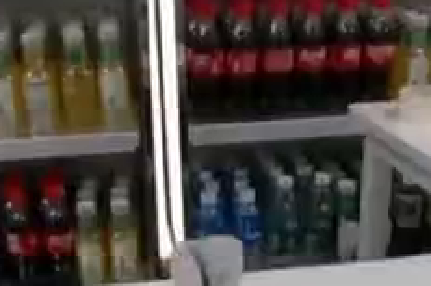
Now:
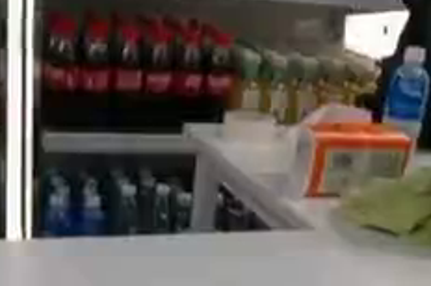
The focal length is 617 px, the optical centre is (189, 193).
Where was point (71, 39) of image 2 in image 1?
[213, 22]
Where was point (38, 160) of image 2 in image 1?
[186, 156]
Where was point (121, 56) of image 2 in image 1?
[269, 34]
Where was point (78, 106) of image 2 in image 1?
[226, 94]
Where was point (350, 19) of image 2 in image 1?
out of view
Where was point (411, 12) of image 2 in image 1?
out of view
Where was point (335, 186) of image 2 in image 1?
out of view
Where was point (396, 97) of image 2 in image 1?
out of view
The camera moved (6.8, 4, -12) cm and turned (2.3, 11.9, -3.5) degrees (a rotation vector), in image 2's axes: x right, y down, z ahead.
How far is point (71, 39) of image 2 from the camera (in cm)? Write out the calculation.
Match in image 1: (213, 22)
Lens distortion: small
Without the rotation = (213, 22) rotated by (-2.3, -11.9, 3.5) degrees = (94, 44)
Parallax in x = 94 - 71 = 23 px
Pixels from centre = 94 - 189 = -95 px
Depth = (focal length * move right - pixels from centre * move ahead) / parallax = (617 * 6.8 - (-95) * (-12)) / 23 = (4195.6 - 1140) / 23 = 3055.6 / 23 = 132.9 cm
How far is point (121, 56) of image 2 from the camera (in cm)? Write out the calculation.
Match in image 1: (269, 34)
Lens distortion: small
Without the rotation = (269, 34) rotated by (-2.3, -11.9, 3.5) degrees = (149, 62)
Parallax in x = 149 - 121 = 28 px
Pixels from centre = 149 - 189 = -40 px
Depth = (focal length * move right - pixels from centre * move ahead) / parallax = (617 * 6.8 - (-40) * (-12)) / 28 = (4195.6 - 480) / 28 = 3715.6 / 28 = 132.7 cm
